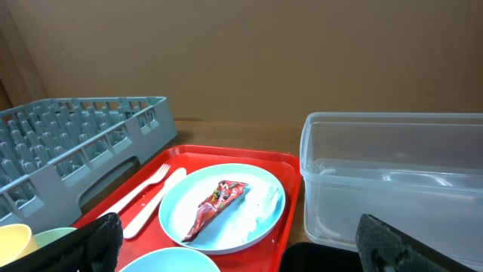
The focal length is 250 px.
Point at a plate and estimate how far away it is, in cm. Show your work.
Pixel: (226, 208)
Opposite edges: (159, 209), (282, 209)
Size in pixels = 282 − 159 = 123 px
Real size ≈ 17.8 cm
Distance from the camera = focal length × real size ÷ size in pixels = 250 × 17.8 ÷ 123 = 36.2 cm
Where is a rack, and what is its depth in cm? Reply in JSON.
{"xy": [83, 129], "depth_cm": 66.0}
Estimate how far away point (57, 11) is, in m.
0.71
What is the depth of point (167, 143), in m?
0.60
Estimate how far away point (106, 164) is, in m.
0.44
